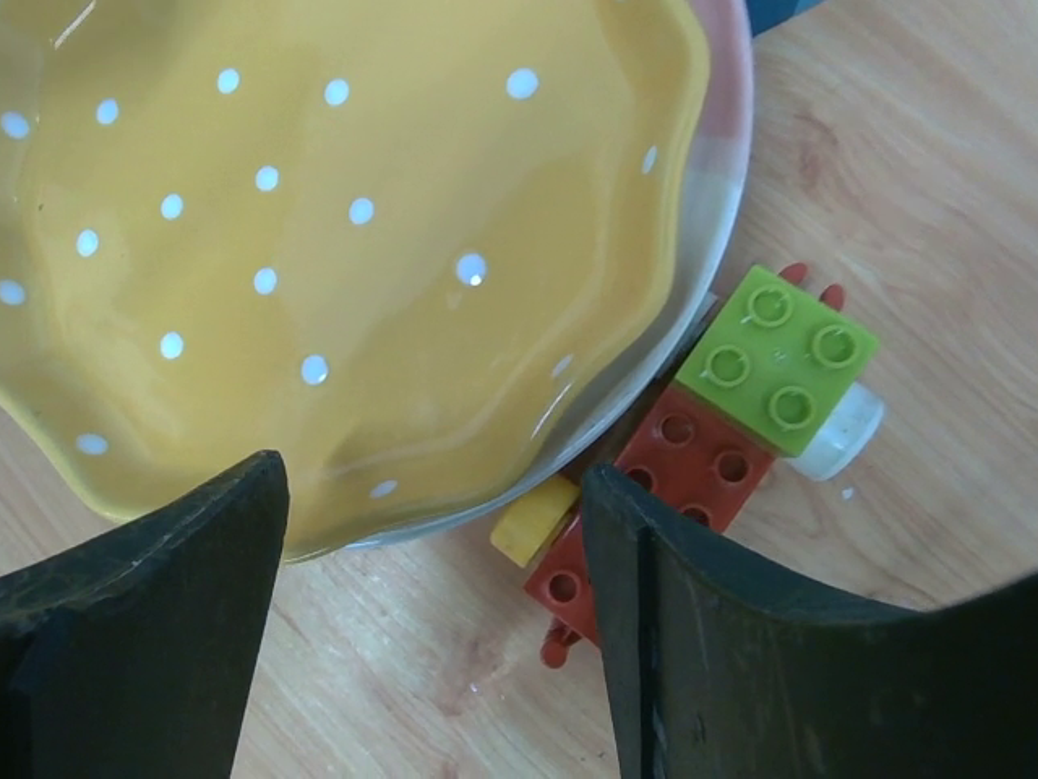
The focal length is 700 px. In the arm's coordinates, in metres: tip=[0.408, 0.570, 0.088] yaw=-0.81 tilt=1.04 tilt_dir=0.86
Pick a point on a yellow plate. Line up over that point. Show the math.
Yellow plate: at (310, 206)
Where the gripper would land: (434, 470)
Gap right in the picture ≈ -0.033 m
Gap up in the picture ≈ 0.066 m
Picture right, in the arm's axes = (cos(yaw), sin(yaw)) = (cos(-0.81), sin(-0.81)) = (0.689, -0.724)
Picture up, in the arm's axes = (-sin(yaw), cos(yaw)) = (0.724, 0.689)
Move = gap right × picture right + gap up × picture up = -0.033 × (0.689, -0.724) + 0.066 × (0.724, 0.689) = (0.025, 0.069) m
Goal = tip + move = (0.408, 0.570) + (0.025, 0.069) = (0.433, 0.639) m
Distance to move = √(0.025² + 0.069²) = 0.073 m
Lined up already (within 0.02 m)? 0.073 ≥ 0.02, so no
